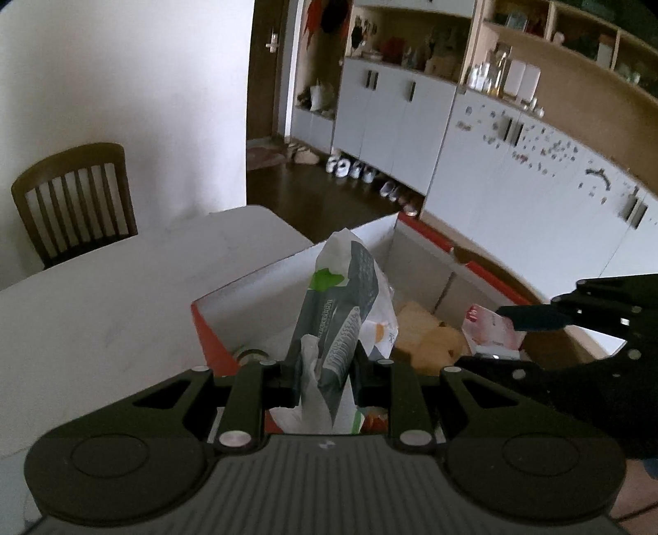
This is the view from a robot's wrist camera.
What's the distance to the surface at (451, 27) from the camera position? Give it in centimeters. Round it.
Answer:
It's roughly 148 cm from the lens.
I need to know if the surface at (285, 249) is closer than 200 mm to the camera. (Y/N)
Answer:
N.
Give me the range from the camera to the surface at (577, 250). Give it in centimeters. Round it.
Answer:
Around 124 cm.
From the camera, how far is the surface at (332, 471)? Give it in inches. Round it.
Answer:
The camera is 2 in from the surface at (332, 471).
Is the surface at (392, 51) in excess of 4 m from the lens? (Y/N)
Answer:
N.
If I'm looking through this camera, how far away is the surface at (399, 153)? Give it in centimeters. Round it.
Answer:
About 197 cm.
